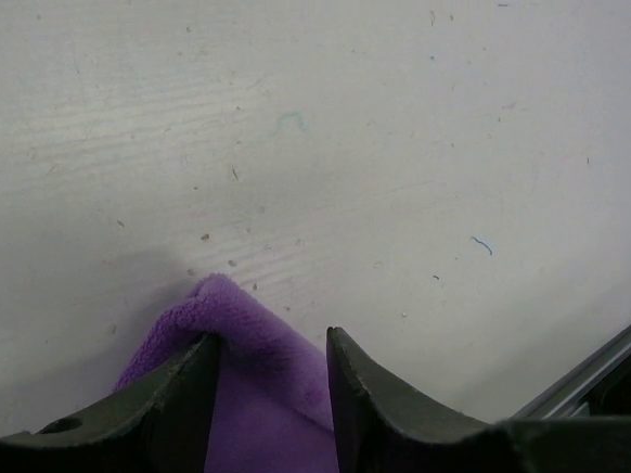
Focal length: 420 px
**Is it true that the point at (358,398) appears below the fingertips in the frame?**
Yes.

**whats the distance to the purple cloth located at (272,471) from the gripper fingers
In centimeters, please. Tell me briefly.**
The distance separating the purple cloth located at (272,471) from the fingertips is 8.4 cm.

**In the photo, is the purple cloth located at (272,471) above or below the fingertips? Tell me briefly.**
The purple cloth located at (272,471) appears below the fingertips in the photo.

